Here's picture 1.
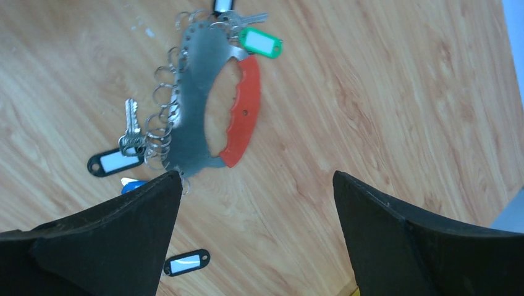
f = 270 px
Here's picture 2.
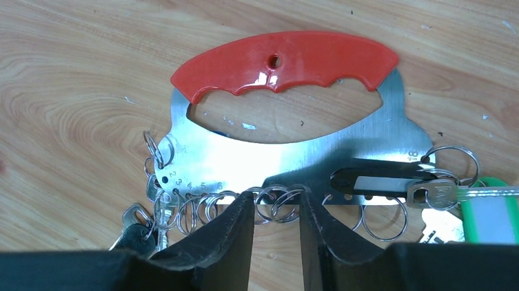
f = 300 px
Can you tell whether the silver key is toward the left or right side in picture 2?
Right.
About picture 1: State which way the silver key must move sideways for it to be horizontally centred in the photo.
Right.
